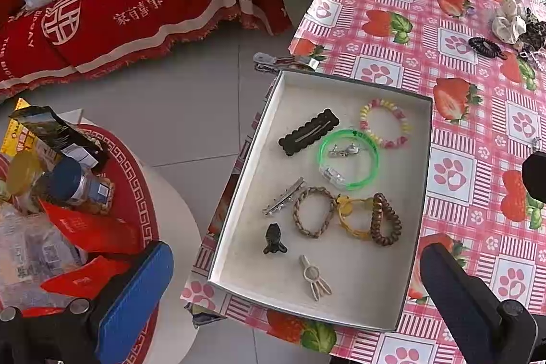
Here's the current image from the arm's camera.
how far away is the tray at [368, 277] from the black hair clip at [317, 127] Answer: Approximately 19.7 cm.
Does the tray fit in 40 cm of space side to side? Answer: Yes.
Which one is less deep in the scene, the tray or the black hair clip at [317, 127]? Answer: The tray sits closer.
